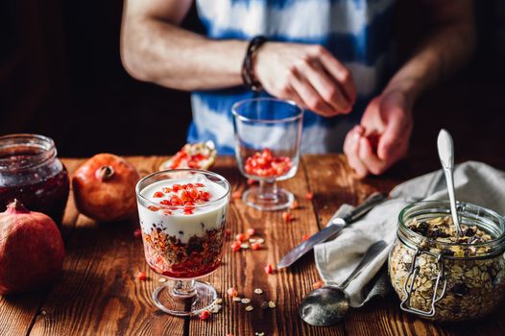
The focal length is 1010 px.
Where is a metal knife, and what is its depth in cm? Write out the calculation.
Position in the image: (331, 228)
Edges: (277, 266), (385, 194)
Span in the image = √((385 − 277)² + (266 − 194)²) = 130 px
Physical span ≈ 13.2 cm
Depth = focal length × physical span / span in the image = 1010 × 13.2 / 130 = 102.6 cm
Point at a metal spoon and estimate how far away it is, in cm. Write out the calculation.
Position in the image: (448, 171)
Edges: (443, 129), (458, 234)
Span in the image = √((458 − 443)² + (234 − 129)²) = 106 px
Physical span ≈ 10.0 cm
Depth = focal length × physical span / span in the image = 1010 × 10.0 / 106 = 95.3 cm
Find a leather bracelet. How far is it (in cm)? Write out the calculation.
Position in the image: (250, 64)
Edges: (249, 88), (254, 36)
Span in the image = √((254 − 249)² + (88 − 36)²) = 52 px
Physical span ≈ 6.4 cm
Depth = focal length × physical span / span in the image = 1010 × 6.4 / 52 = 124.3 cm
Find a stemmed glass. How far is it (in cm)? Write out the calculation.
Position in the image: (183, 234)
Edges: (181, 169), (185, 315)
Span in the image = √((185 − 181)² + (315 − 169)²) = 146 px
Physical span ≈ 13.2 cm
Depth = focal length × physical span / span in the image = 1010 × 13.2 / 146 = 91.3 cm
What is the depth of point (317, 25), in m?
1.310
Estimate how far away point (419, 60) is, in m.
1.354
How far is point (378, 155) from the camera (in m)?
1.173
